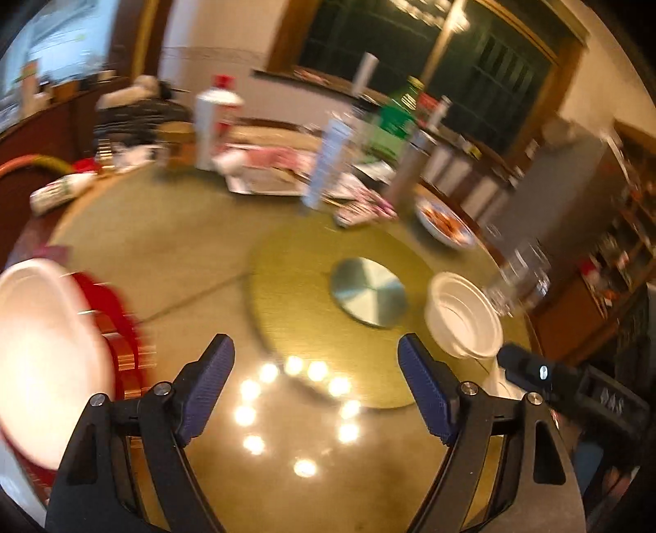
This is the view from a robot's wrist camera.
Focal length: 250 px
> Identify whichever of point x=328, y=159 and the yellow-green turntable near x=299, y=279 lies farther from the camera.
That would be point x=328, y=159.
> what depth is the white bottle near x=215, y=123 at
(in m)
0.358 m from the camera.
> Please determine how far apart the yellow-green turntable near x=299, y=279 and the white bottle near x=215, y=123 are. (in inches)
Just about 12.0 in.
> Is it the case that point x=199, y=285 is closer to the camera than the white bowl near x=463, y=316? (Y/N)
Y
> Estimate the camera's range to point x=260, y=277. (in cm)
31.0 cm, roughly.
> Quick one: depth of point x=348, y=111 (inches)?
That's 52.9 in.
